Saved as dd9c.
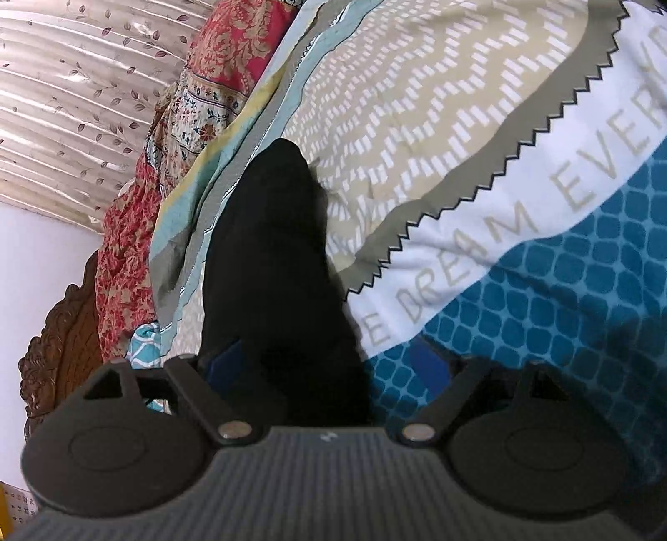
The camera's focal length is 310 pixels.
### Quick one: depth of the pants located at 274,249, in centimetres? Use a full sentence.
In camera coordinates, the pants located at 274,249 have a depth of 18.7 cm.

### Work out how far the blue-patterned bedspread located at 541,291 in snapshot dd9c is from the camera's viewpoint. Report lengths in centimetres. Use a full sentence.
The camera is separated from the blue-patterned bedspread located at 541,291 in snapshot dd9c by 8.5 cm.

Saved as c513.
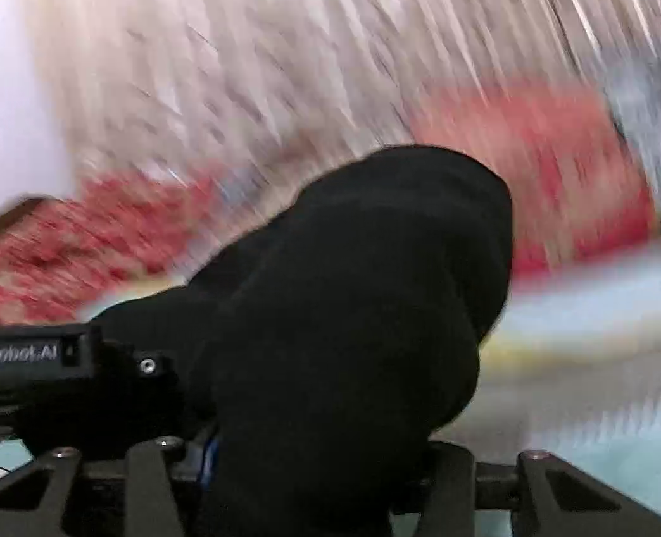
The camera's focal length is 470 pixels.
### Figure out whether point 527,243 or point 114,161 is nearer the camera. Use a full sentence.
Point 114,161 and point 527,243 differ in depth, and the closer of them is point 527,243.

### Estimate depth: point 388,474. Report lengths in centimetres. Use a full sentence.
The estimated depth of point 388,474 from the camera is 9.4 cm.

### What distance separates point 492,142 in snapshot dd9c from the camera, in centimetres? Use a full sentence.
By my estimate, point 492,142 in snapshot dd9c is 11.4 cm from the camera.

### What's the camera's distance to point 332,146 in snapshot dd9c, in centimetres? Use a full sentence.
The range from the camera to point 332,146 in snapshot dd9c is 23.9 cm.

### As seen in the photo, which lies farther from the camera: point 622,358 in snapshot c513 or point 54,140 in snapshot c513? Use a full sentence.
Between point 622,358 in snapshot c513 and point 54,140 in snapshot c513, the object deeper in the scene is point 54,140 in snapshot c513.

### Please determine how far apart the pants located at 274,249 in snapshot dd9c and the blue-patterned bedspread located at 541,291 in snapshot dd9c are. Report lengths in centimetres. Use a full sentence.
Taking depth into account, the pants located at 274,249 in snapshot dd9c and the blue-patterned bedspread located at 541,291 in snapshot dd9c are 14.6 cm apart.

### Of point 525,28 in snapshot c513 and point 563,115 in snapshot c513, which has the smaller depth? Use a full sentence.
For point 525,28 in snapshot c513 versus point 563,115 in snapshot c513, closer to the camera is point 563,115 in snapshot c513.

